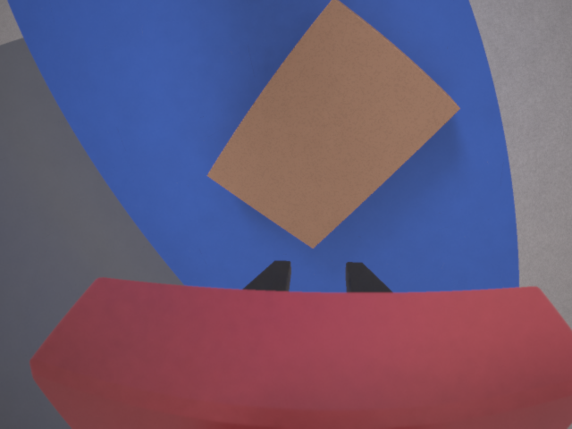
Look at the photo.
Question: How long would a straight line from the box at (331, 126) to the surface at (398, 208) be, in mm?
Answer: 149 mm

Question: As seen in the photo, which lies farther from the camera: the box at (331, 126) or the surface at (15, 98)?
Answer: The surface at (15, 98)

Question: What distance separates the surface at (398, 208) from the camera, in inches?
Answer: 15.5 in

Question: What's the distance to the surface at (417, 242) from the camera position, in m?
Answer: 0.416 m

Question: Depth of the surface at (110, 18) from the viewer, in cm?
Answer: 32.6 cm

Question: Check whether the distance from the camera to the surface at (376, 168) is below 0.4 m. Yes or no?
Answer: Yes

